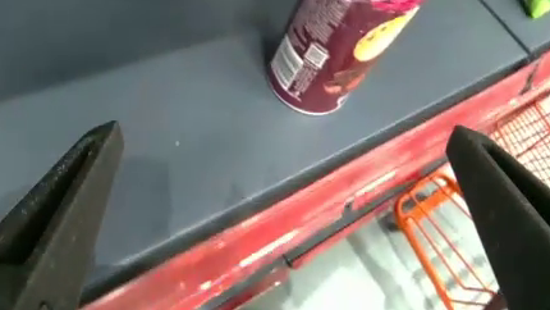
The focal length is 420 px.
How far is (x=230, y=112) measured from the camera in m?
0.277

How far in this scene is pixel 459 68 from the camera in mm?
389

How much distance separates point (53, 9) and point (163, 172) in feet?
0.437

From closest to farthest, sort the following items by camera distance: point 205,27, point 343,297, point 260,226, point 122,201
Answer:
point 122,201, point 260,226, point 205,27, point 343,297

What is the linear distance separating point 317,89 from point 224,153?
7.3 cm

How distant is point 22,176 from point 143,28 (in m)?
0.126

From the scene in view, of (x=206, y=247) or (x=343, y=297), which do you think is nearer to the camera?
(x=206, y=247)

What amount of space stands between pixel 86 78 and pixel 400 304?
4.034 ft

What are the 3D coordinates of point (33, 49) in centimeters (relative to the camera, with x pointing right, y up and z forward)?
(-14.8, 6.5, 24.9)

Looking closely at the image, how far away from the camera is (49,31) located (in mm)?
258

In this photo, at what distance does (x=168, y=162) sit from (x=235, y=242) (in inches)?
2.49

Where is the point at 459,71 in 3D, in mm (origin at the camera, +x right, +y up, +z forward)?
(167, 76, 388)

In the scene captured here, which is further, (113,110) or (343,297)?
(343,297)

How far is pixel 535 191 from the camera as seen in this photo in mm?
101

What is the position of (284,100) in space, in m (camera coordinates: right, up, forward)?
(0.007, 0.038, 0.293)

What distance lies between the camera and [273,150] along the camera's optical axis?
275 mm

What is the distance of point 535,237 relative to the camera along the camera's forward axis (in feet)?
0.299

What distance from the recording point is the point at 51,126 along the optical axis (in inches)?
9.15

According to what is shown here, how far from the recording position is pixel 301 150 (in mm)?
282

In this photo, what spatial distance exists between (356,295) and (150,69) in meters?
1.133

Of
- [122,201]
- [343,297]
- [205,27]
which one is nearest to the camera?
[122,201]

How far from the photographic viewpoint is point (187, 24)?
0.971ft
